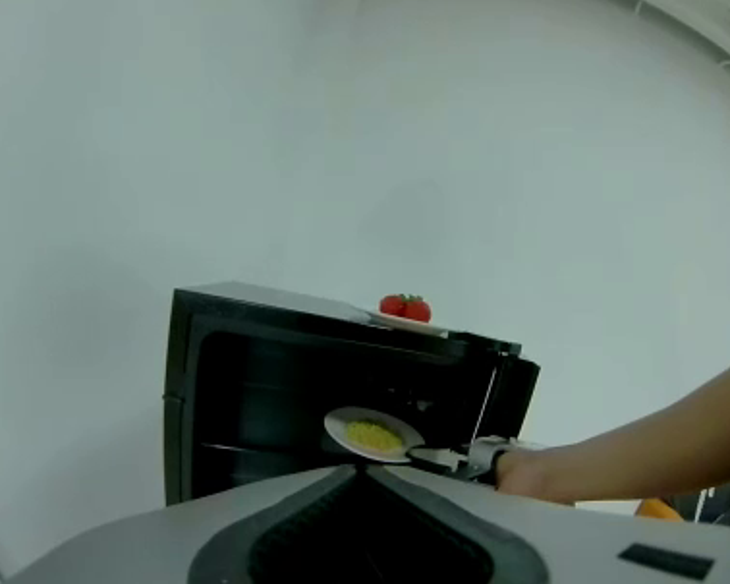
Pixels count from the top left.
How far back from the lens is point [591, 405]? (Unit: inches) Around 37.1 inches
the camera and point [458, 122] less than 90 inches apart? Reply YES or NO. YES
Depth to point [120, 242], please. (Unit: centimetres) Around 51.5 centimetres
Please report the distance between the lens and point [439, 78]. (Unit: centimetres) Around 100.7 centimetres
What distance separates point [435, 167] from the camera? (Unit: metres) Around 1.010 metres
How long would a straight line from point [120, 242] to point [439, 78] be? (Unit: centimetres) Around 119.4 centimetres
